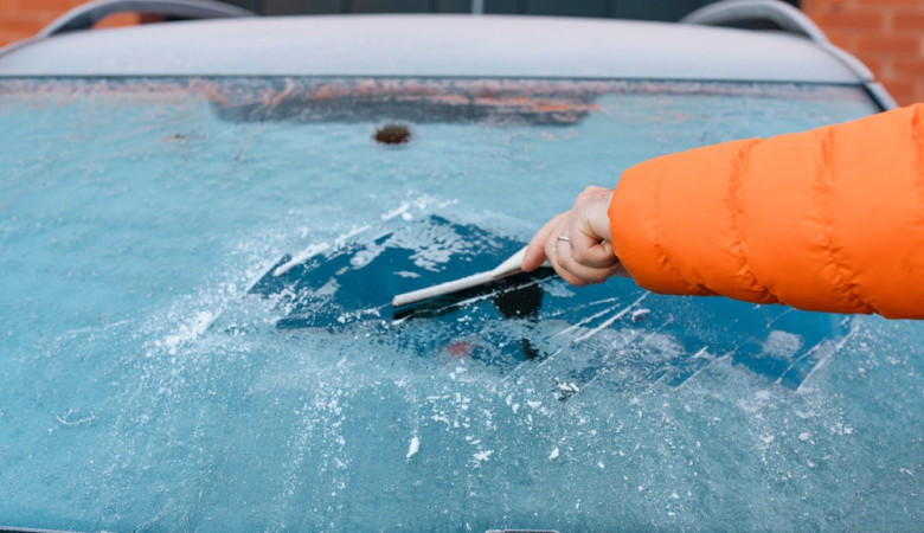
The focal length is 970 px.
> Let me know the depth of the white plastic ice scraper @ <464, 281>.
992 mm
